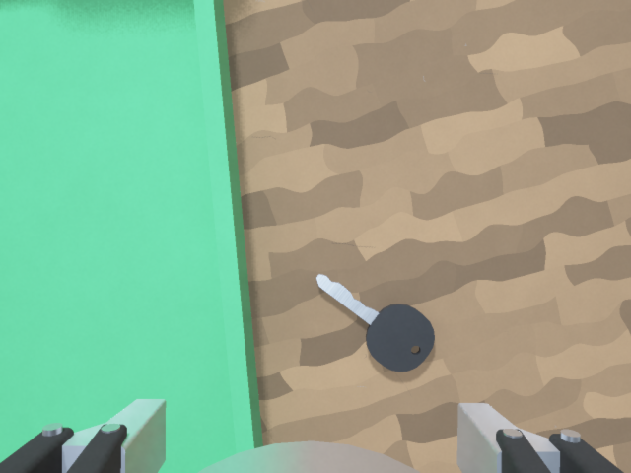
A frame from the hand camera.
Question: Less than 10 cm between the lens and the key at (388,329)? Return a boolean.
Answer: False

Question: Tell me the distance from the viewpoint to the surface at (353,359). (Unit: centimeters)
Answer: Approximately 19.7 cm.

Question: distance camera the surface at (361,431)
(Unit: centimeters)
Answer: 20.0 cm from the camera.

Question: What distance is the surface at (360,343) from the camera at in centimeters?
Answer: Depth: 19.7 cm.

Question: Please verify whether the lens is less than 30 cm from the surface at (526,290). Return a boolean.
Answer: True

